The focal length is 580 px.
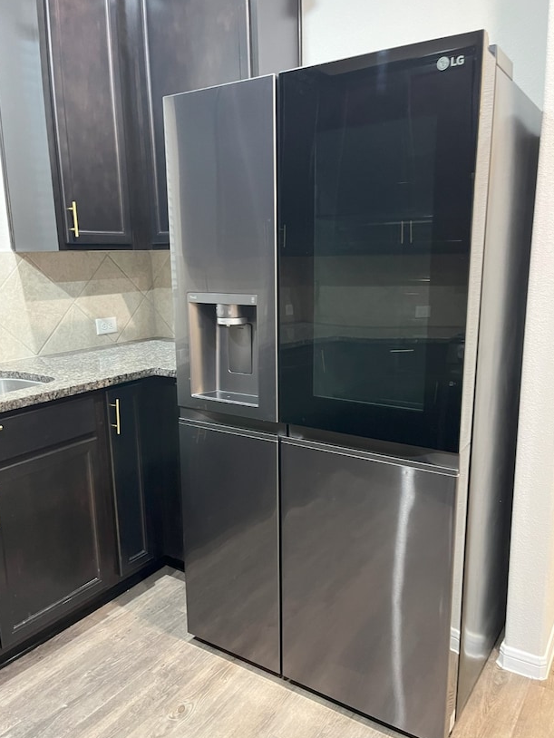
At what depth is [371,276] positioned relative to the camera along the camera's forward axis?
149 centimetres

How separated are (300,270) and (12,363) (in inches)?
57.3

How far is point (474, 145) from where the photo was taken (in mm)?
1295

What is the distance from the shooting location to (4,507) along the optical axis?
188cm

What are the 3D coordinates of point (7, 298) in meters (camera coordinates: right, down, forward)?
(-1.11, -0.29, 2.42)

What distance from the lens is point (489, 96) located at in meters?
1.30

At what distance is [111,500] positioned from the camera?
7.35 feet

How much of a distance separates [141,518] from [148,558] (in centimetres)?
19

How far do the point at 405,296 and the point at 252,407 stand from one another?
59 centimetres

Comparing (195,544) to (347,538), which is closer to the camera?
(347,538)

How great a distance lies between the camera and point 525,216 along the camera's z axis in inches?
69.3

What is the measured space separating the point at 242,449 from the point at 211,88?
41.6 inches

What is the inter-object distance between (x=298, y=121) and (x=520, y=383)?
1.05 metres

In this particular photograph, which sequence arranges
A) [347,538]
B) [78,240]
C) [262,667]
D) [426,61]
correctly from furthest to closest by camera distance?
[78,240]
[262,667]
[347,538]
[426,61]

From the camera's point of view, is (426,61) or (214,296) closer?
(426,61)

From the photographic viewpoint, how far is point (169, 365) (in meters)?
2.33

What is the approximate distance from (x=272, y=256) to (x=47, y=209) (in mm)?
1128

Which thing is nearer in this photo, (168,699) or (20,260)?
(168,699)

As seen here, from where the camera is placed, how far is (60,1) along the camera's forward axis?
2155 mm

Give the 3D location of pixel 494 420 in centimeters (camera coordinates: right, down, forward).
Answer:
(63, 15, 168)

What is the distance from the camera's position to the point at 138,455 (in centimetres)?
232

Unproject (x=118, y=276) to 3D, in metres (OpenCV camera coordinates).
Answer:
(-0.77, -0.45, 2.86)

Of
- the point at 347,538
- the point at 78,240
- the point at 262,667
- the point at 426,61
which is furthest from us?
the point at 78,240
